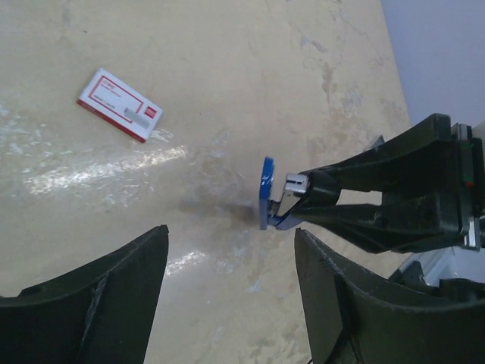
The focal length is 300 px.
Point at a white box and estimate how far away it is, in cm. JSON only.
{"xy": [108, 98], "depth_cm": 27.3}
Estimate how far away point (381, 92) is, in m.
0.623
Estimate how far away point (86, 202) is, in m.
0.262
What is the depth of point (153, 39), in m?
0.318
